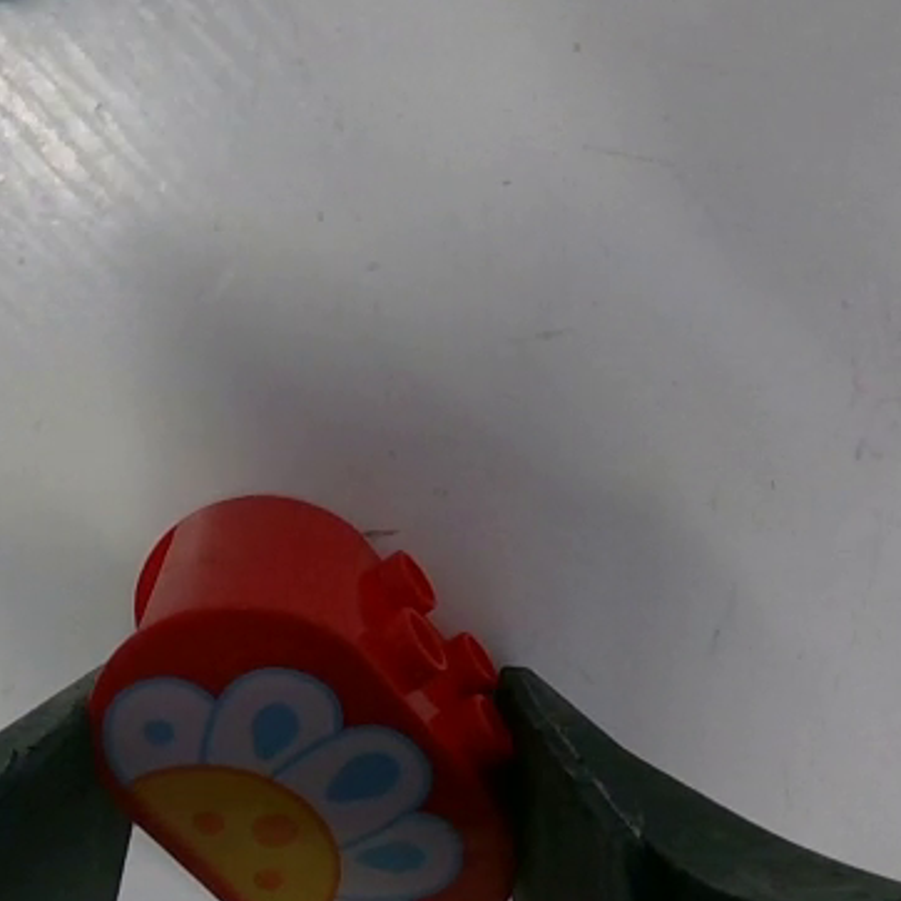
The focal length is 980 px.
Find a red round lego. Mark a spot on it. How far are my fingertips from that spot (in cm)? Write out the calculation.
Where the fingertips would meet: pixel (318, 686), depth ≈ 14.9 cm
Red round lego: pixel (302, 742), depth ≈ 11.9 cm
Forward = object depth − fingertip depth = 11.9 − 14.9 = -3.0 cm
Right of the fingertips ≈ -0.1 cm
Down from the fingertips ≈ 0.3 cm
Straight-line distance = √(forward² + right² + down²) = √((-3.0)² + (-0.1)² + 0.3²) = 3.0 cm
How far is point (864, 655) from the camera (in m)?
0.148
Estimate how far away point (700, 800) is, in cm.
9.3
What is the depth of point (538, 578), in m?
0.142
